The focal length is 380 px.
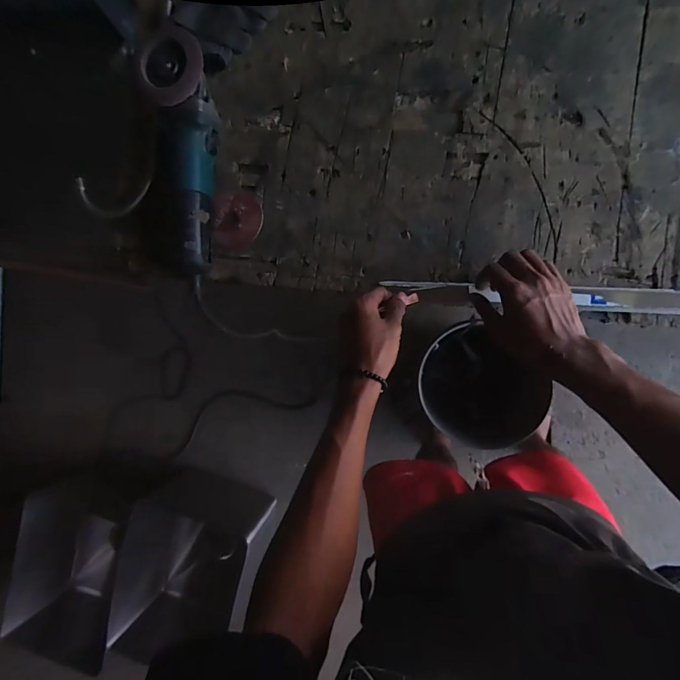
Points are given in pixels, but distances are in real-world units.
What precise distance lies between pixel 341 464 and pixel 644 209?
47.5cm

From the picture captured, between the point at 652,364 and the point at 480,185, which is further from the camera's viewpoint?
the point at 652,364

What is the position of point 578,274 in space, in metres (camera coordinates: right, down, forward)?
(0.299, -0.082, 0.473)

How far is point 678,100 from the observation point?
0.46 metres

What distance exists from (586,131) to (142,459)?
4.935 feet

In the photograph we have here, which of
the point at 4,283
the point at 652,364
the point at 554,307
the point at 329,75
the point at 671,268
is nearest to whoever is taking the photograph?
the point at 554,307

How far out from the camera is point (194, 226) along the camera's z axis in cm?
49.7

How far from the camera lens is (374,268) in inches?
20.14

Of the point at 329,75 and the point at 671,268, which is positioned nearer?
the point at 671,268

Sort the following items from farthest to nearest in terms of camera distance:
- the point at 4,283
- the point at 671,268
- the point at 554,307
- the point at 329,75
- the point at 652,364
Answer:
1. the point at 4,283
2. the point at 652,364
3. the point at 329,75
4. the point at 671,268
5. the point at 554,307

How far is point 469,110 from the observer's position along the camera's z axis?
493mm

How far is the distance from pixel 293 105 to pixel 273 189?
0.12 m

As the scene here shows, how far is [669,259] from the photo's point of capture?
45.9 centimetres

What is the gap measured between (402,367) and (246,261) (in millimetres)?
761

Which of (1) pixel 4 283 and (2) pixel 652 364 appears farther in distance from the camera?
(1) pixel 4 283

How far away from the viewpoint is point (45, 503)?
4.401 ft

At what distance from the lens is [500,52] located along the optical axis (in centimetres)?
48.6

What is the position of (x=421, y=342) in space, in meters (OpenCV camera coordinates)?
(0.245, 0.007, 1.131)

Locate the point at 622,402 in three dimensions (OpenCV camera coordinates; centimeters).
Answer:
(25.8, 5.7, 34.5)

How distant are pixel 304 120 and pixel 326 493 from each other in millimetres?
487

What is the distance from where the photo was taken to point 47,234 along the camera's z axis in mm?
1270

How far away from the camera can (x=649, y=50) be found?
1.522ft

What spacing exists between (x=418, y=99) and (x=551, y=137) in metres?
0.18
